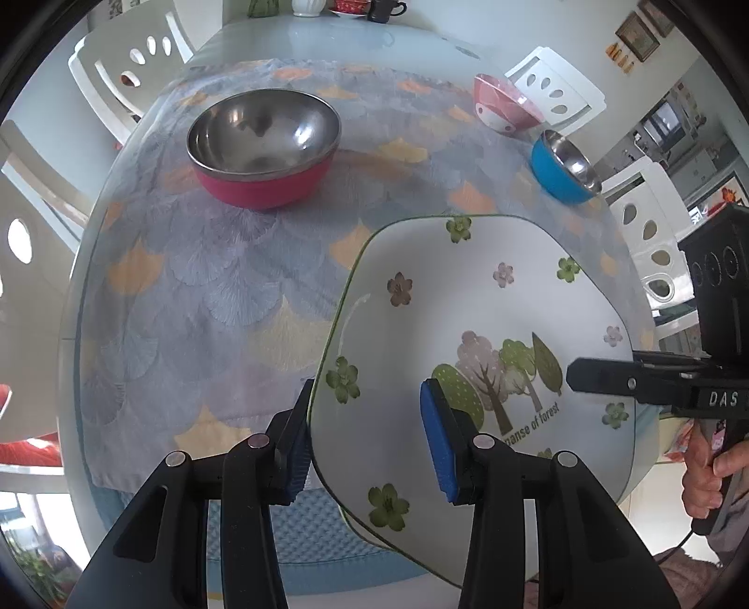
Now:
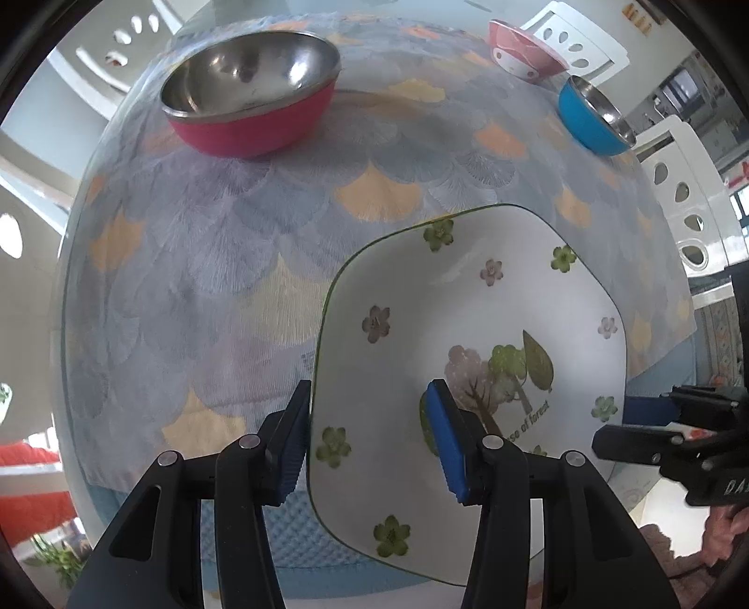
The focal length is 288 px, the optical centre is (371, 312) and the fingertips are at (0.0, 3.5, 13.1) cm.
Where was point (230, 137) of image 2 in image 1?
[246, 193]
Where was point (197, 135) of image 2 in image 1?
[218, 188]
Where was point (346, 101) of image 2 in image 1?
[341, 161]
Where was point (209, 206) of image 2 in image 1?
[223, 249]
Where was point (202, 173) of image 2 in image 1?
[217, 217]
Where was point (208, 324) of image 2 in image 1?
[221, 350]
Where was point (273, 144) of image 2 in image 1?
[280, 202]
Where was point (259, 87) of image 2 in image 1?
[269, 141]
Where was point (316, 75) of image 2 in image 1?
[320, 140]
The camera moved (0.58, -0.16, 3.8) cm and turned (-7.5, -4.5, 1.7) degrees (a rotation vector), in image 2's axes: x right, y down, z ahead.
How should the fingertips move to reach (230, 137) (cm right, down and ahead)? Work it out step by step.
Same point in image 1: (246, 193)
Lens distortion: too large to triangulate
Depth ≈ 11.9 cm
Right of the camera ≈ -7.5 cm
Down from the camera ≈ -9.4 cm
From the fingertips = (right, down, depth) − fingertips = (-7.5, -9.4, 11.9) − (0.0, 3.5, 13.1) = (-7.5, -12.9, -1.2) cm
If I closed now, would that point be between the fingertips? no
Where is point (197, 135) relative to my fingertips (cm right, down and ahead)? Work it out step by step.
Same point in image 1: (218, 188)
Lens distortion: too large to triangulate
Depth ≈ 11.3 cm
Right of the camera ≈ -9.5 cm
Down from the camera ≈ -9.6 cm
From the fingertips = (right, down, depth) − fingertips = (-9.5, -9.6, 11.3) − (0.0, 3.5, 13.1) = (-9.5, -13.1, -1.8) cm
If I closed now, would that point be between the fingertips? no
